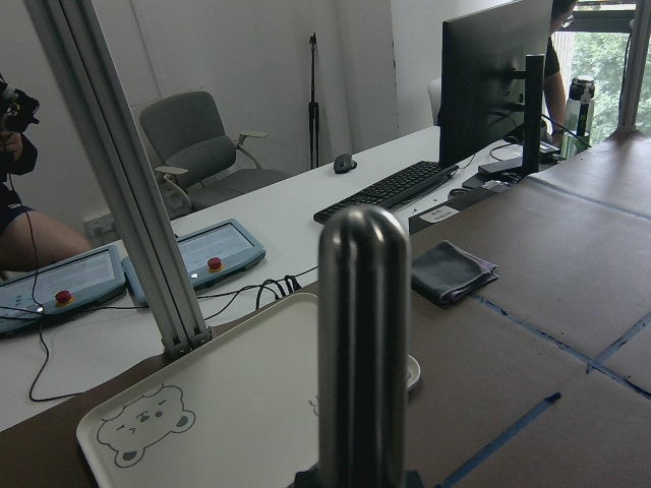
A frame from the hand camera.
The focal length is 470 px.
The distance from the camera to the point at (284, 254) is 112.2 cm.
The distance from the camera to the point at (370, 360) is 9.6 cm.
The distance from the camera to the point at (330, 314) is 9.8 cm.
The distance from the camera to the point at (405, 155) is 158.8 cm.
